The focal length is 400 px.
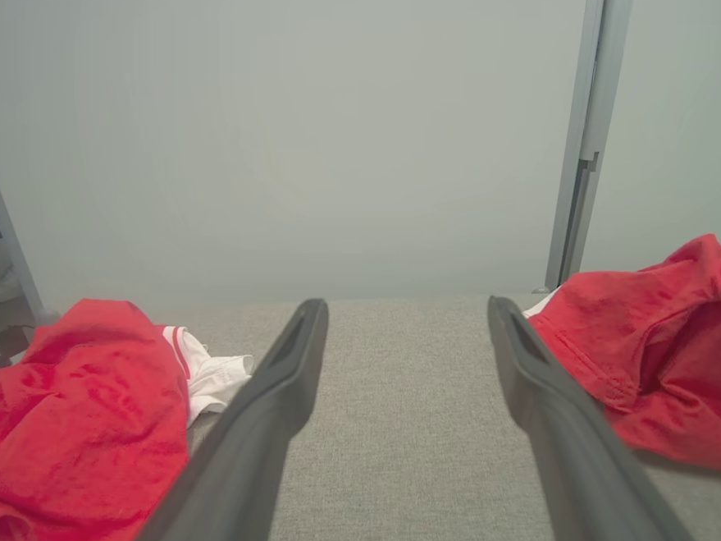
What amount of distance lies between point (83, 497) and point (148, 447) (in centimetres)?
4.0

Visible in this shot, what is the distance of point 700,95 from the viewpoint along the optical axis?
607 millimetres

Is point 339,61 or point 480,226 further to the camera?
point 480,226

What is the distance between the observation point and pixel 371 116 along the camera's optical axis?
0.651 m

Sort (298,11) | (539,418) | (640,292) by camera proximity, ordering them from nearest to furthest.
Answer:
(539,418) < (640,292) < (298,11)

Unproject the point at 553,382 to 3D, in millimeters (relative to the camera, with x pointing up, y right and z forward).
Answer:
(-21, 37, 72)

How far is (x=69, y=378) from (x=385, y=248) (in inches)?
20.32

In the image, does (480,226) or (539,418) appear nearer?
(539,418)

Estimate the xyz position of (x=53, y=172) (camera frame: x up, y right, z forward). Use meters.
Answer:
(0.157, -0.490, 0.701)

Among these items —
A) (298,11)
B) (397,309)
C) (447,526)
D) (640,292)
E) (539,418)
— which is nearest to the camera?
(539,418)

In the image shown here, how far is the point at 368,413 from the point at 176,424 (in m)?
0.127

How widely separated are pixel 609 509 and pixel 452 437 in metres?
0.227

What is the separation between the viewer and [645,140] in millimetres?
643

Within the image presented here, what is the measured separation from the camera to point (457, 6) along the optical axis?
0.586 metres

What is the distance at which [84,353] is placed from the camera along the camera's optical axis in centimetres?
30.4

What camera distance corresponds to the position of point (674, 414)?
212mm

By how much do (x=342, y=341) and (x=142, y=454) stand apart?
18.1 cm

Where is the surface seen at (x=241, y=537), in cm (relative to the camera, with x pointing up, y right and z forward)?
(-3.8, -1.7, 5.8)

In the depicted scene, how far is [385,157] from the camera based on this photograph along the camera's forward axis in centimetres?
67.3

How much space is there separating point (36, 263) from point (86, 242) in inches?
4.28

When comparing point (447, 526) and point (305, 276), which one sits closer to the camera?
point (447, 526)

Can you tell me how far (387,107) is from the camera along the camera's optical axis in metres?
0.645

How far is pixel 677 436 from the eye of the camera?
0.682 ft
